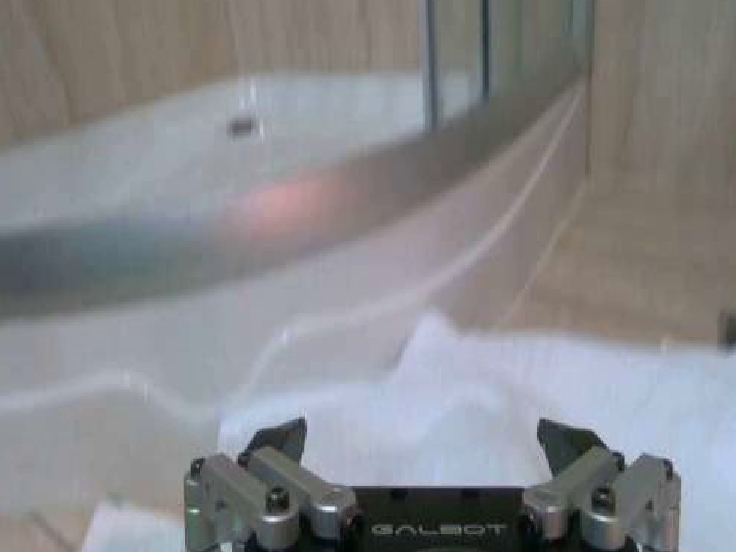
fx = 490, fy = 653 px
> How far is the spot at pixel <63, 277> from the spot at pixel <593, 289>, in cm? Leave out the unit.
56.2
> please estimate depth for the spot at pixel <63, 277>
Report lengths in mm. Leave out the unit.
416
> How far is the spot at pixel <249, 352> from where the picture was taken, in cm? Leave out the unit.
44.7
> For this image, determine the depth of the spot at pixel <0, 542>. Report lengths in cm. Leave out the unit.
46.8
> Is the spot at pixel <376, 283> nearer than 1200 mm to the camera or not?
yep
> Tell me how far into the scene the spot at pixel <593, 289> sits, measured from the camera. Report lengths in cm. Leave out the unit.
59.8
